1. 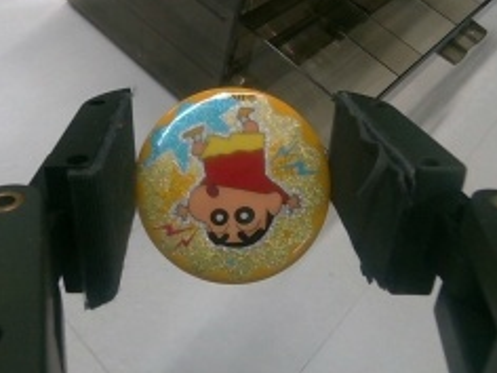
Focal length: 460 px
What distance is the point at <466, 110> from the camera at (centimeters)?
Depth: 29.9 cm.
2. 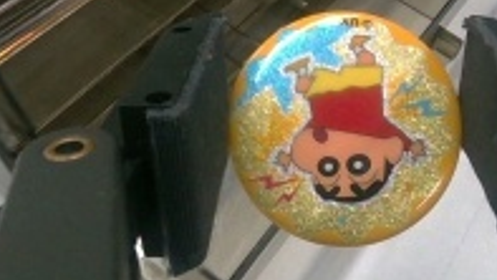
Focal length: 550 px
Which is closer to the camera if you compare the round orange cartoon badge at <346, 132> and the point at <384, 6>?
The round orange cartoon badge at <346, 132> is closest.
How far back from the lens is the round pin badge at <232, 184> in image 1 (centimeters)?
I'd estimate 9.5 cm.
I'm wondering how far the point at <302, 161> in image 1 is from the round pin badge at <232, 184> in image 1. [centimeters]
They're about 1.6 cm apart.
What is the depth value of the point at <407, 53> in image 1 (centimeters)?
Close to 31.0 cm.
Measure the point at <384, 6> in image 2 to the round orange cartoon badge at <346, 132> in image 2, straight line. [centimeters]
19.3 cm or so.
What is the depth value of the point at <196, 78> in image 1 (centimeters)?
22.8 cm from the camera.
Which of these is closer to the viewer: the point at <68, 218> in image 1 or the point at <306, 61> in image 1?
The point at <68, 218> in image 1 is closer to the camera.
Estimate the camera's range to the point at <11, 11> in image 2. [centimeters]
Its depth is about 12.6 cm.
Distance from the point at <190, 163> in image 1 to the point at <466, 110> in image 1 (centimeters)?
Best guess: 25.7 cm.
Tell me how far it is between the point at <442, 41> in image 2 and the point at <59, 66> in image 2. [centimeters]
They're about 13.1 cm apart.
